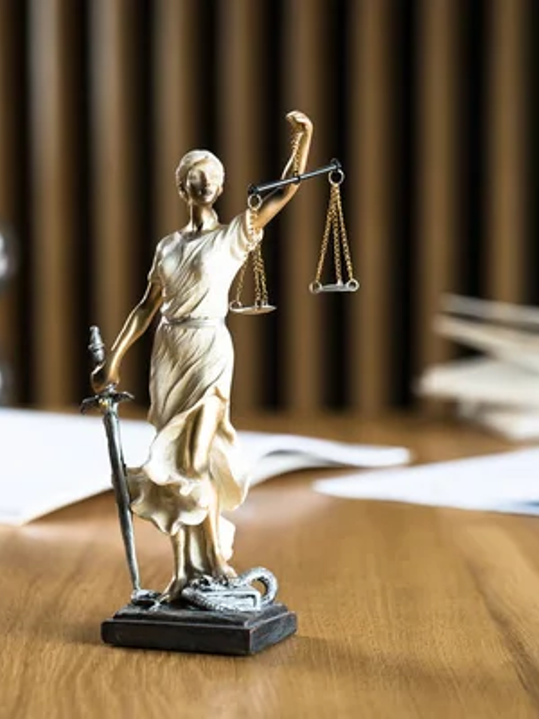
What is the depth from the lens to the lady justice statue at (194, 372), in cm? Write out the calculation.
Edges: (194, 151), (194, 651)
True size parallel to the image plane ≈ 16.8 cm
Size in the image = 651 − 151 = 500 px
Focal length ≈ 2530 px
Distance = focal length × true size / size in the image = 2530 × 16.8 / 500 = 85.0 cm
